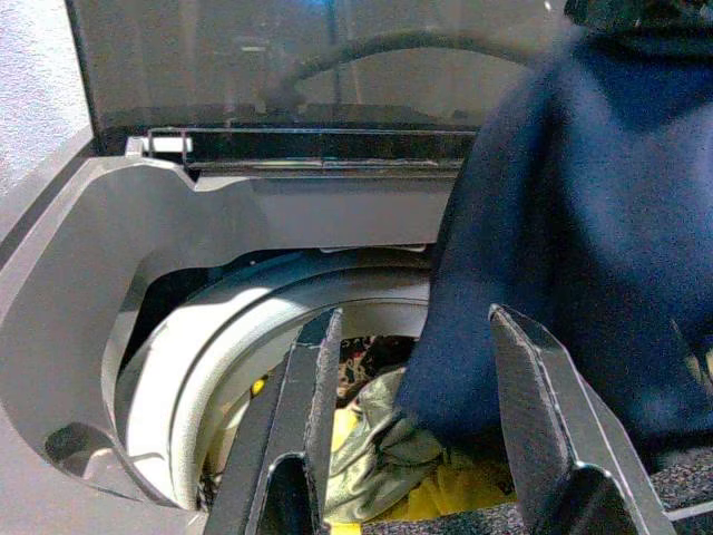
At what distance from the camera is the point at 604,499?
0.064m

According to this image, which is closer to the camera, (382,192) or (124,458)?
(124,458)

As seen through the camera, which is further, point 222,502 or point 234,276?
point 234,276

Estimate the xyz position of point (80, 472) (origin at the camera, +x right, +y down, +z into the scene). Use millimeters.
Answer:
(-105, 78, 169)

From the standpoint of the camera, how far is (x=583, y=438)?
2.67 inches

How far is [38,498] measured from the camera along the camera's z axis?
0.392 feet

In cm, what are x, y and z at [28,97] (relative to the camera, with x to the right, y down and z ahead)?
(-33.2, -16.7, 45.0)

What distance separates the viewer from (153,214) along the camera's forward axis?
29.6cm

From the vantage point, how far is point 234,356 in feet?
1.270

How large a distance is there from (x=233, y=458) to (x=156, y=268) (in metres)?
0.276

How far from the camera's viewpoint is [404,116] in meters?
0.359

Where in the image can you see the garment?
[579, 245]

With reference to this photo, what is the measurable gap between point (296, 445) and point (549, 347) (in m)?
0.050

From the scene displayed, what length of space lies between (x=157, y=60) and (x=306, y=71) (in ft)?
0.326

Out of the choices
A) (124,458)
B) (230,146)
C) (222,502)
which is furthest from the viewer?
(230,146)

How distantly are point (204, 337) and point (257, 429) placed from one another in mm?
307

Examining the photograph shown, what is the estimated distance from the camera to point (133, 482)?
172mm

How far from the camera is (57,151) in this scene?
280mm
